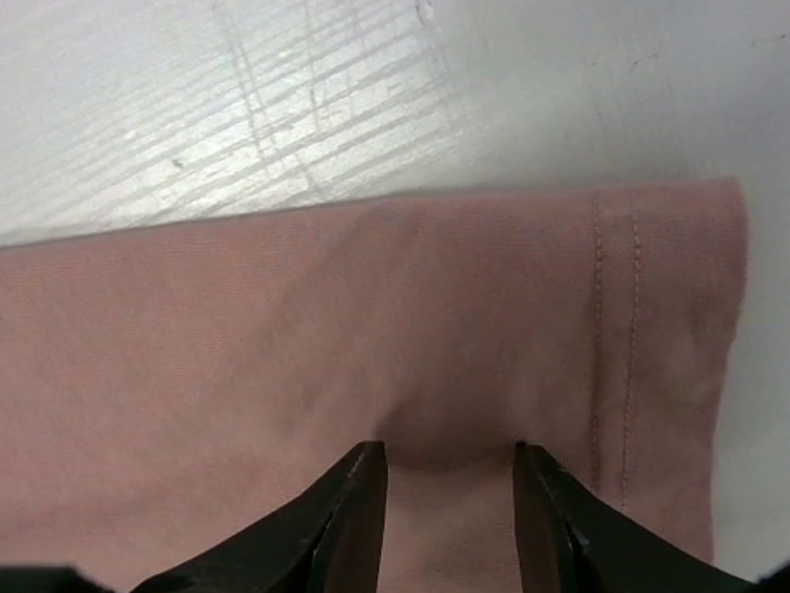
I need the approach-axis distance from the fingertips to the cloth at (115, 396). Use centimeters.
1.2 centimeters
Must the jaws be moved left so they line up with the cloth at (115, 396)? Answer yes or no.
Yes
